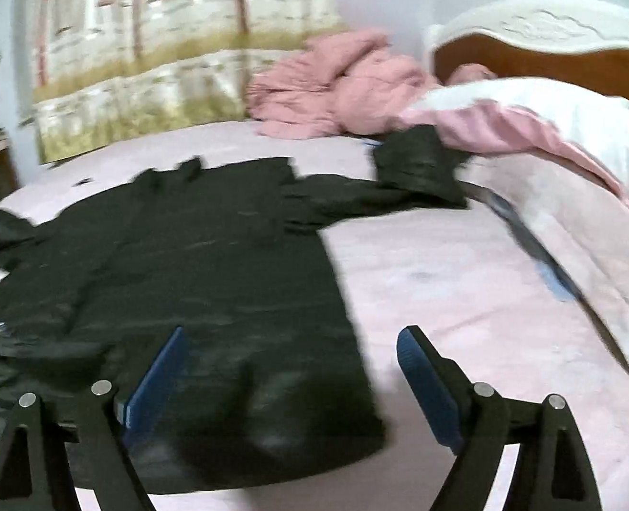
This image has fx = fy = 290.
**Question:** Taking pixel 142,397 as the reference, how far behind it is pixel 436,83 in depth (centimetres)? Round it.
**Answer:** 72 cm

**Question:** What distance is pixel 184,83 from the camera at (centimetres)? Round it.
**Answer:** 105 cm

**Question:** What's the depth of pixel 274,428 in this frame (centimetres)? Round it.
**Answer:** 17 cm

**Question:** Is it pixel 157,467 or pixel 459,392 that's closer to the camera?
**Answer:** pixel 459,392

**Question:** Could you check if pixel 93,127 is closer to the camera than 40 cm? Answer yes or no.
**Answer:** no

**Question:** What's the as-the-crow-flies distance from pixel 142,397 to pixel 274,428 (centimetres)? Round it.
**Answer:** 13 cm

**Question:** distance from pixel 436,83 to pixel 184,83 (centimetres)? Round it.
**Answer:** 103 cm

